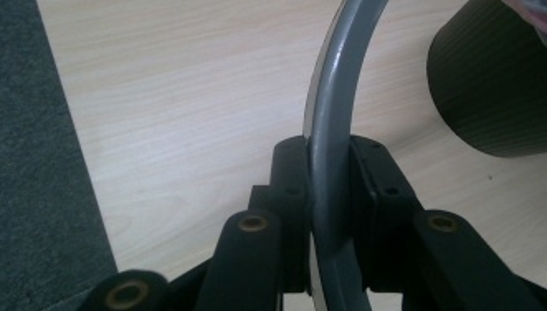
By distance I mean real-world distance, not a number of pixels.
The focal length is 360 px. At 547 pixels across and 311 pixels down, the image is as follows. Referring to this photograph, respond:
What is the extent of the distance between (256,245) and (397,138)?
14.58 inches

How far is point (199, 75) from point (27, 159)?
788mm

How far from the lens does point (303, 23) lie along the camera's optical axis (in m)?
0.409

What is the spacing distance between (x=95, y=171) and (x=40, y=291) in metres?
0.738

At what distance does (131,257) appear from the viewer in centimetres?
33.2

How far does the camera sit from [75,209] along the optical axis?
93.2 centimetres

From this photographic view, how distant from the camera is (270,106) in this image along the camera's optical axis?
1.256 ft

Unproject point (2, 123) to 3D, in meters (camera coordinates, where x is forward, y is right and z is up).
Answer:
(0.942, -0.693, 0.083)

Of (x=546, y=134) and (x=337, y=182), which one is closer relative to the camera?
(x=337, y=182)

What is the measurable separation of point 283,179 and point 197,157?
0.940 feet

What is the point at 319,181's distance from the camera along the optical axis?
0.094 metres

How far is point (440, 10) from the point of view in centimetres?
44.9

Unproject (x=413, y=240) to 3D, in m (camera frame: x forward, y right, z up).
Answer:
(0.070, 0.028, -0.017)

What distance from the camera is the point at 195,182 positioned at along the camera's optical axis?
1.164ft

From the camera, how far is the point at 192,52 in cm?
37.9

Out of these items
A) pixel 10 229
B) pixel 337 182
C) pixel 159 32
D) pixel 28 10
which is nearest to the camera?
pixel 337 182

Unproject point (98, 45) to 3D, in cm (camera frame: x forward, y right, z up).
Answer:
(36.3, -17.5, 11.1)

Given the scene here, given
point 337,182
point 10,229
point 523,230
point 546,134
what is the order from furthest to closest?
1. point 10,229
2. point 523,230
3. point 546,134
4. point 337,182

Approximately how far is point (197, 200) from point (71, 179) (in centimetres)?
74.0

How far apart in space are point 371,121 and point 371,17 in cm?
31.3

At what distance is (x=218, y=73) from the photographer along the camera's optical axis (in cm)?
38.0

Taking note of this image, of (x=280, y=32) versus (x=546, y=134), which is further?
(x=280, y=32)
